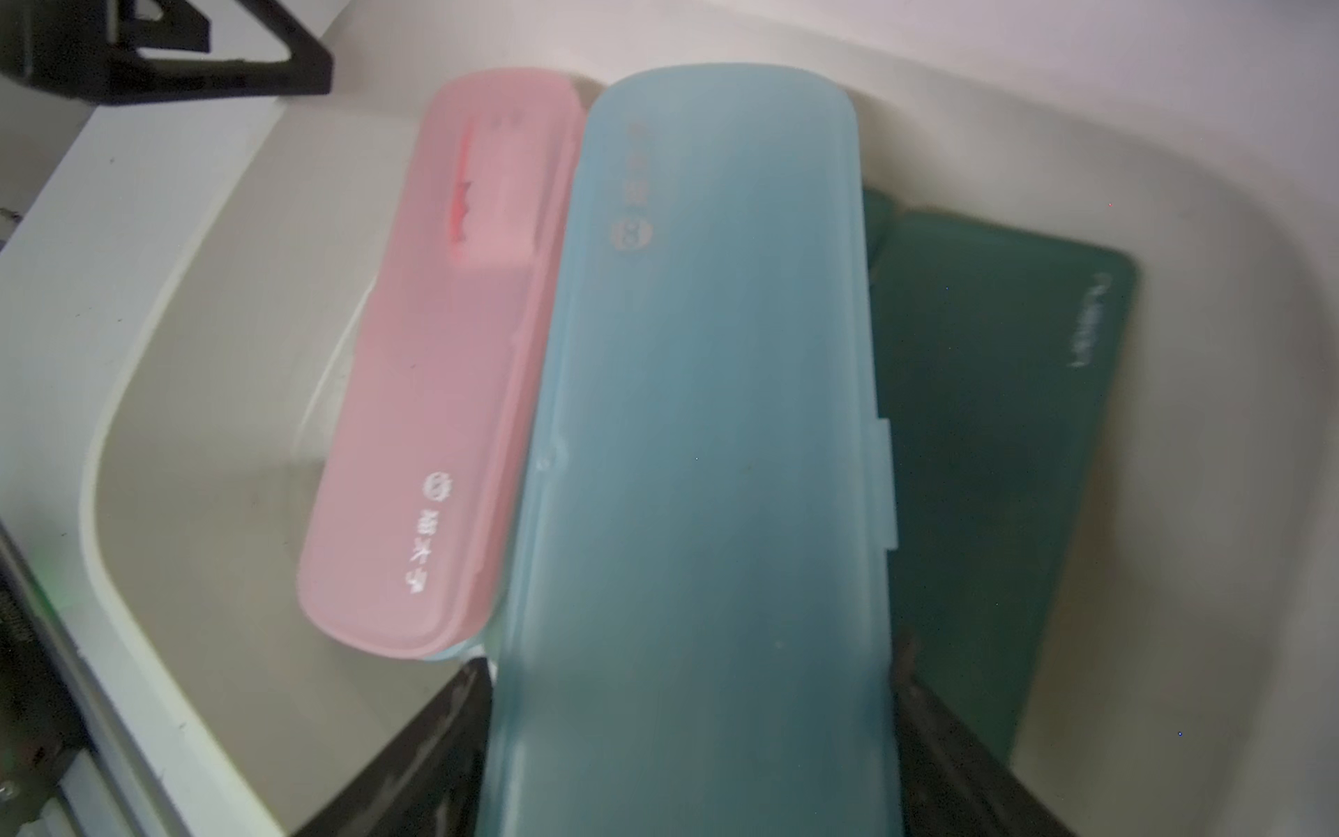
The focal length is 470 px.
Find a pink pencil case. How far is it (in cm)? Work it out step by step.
Pixel: (448, 406)
Edges: (379, 655), (522, 68)
Size in pixels = √((522 − 379)² + (655 − 68)²) = 604 px
Real size ≈ 20.6 cm
Distance = focal length × real size / size in pixels = 470 × 20.6 / 604 = 16.0 cm
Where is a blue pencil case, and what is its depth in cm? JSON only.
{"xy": [709, 434], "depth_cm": 10.5}
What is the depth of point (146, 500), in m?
0.188
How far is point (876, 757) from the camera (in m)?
0.084
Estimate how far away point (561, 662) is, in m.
0.094
